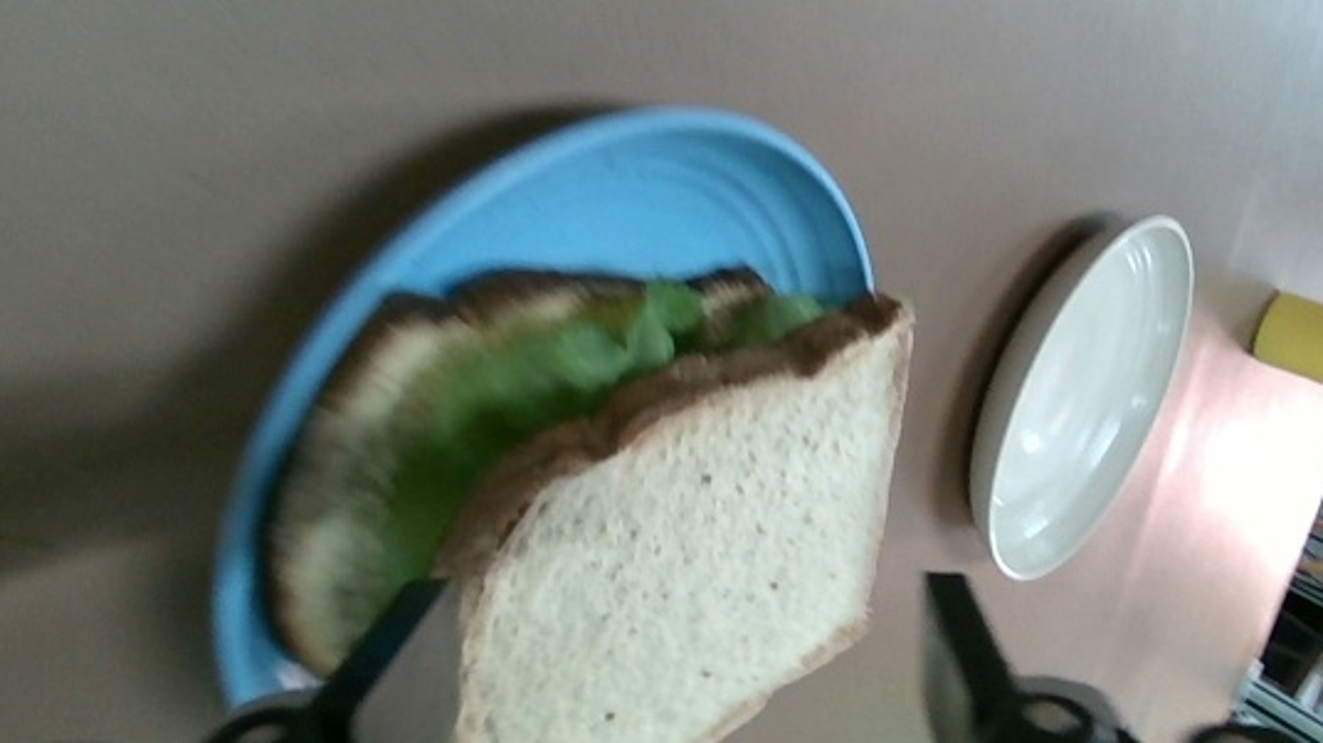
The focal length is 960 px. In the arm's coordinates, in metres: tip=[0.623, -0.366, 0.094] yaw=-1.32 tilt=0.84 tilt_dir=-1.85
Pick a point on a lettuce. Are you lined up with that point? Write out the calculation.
Lettuce: pixel (549, 388)
Where the gripper would land if lowered vertically: (567, 506)
Error right in the picture ≈ 0.017 m
Error up in the picture ≈ 0.005 m
Picture right, in the arm's axes = (cos(yaw), sin(yaw)) = (cos(-1.32), sin(-1.32)) = (0.248, -0.969)
Picture up, in the arm's axes = (-sin(yaw), cos(yaw)) = (0.969, 0.248)
Move = error right · picture right + error up · picture up = 0.017 · (0.248, -0.969) + 0.005 · (0.969, 0.248) = (0.009, -0.015) m
Target = tip + move = (0.623, -0.366) + (0.009, -0.015) = (0.632, -0.381) m
Length of the move = √(0.009² + (-0.015)²) = 0.017 m
Lined up (within 0.02 m)? 0.017 < 0.02, so yes
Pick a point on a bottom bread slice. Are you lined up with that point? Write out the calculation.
Bottom bread slice: pixel (327, 487)
Where the gripper would land if lowered vertically: (567, 506)
Error right in the picture ≈ -0.033 m
Error up in the picture ≈ 0.001 m
Picture right, in the arm's axes = (cos(yaw), sin(yaw)) = (cos(-1.32), sin(-1.32)) = (0.248, -0.969)
Picture up, in the arm's axes = (-sin(yaw), cos(yaw)) = (0.969, 0.248)
Move = error right · picture right + error up · picture up = -0.033 · (0.248, -0.969) + 0.001 · (0.969, 0.248) = (-0.007, 0.032) m
Target = tip + move = (0.623, -0.366) + (-0.007, 0.032) = (0.616, -0.334) m
Length of the move = √((-0.007)² + 0.032²) = 0.033 m
Lined up (within 0.02 m)? 0.033 ≥ 0.02, so no
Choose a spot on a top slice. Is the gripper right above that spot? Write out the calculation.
Top slice: pixel (697, 564)
Where the gripper would land if lowered vertically: (567, 506)
Error right in the picture ≈ 0.029 m
Error up in the picture ≈ -0.035 m
Picture right, in the arm's axes = (cos(yaw), sin(yaw)) = (cos(-1.32), sin(-1.32)) = (0.248, -0.969)
Picture up, in the arm's axes = (-sin(yaw), cos(yaw)) = (0.969, 0.248)
Move = error right · picture right + error up · picture up = 0.029 · (0.248, -0.969) + (-0.035) · (0.969, 0.248) = (-0.027, -0.037) m
Target = tip + move = (0.623, -0.366) + (-0.027, -0.037) = (0.596, -0.403) m
Length of the move = √((-0.027)² + (-0.037)²) = 0.046 m
Lined up (within 0.02 m)? 0.046 ≥ 0.02, so no
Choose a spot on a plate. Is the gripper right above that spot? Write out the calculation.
Plate: pixel (647, 178)
Where the gripper would land if lowered vertically: (567, 506)
Error right in the picture ≈ 0.068 m
Error up in the picture ≈ 0.032 m
Picture right, in the arm's axes = (cos(yaw), sin(yaw)) = (cos(-1.32), sin(-1.32)) = (0.248, -0.969)
Picture up, in the arm's axes = (-sin(yaw), cos(yaw)) = (0.969, 0.248)
Move = error right · picture right + error up · picture up = 0.068 · (0.248, -0.969) + 0.032 · (0.969, 0.248) = (0.048, -0.058) m
Target = tip + move = (0.623, -0.366) + (0.048, -0.058) = (0.671, -0.424) m
Length of the move = √(0.048² + (-0.058)²) = 0.075 m
Lined up (within 0.02 m)? 0.075 ≥ 0.02, so no
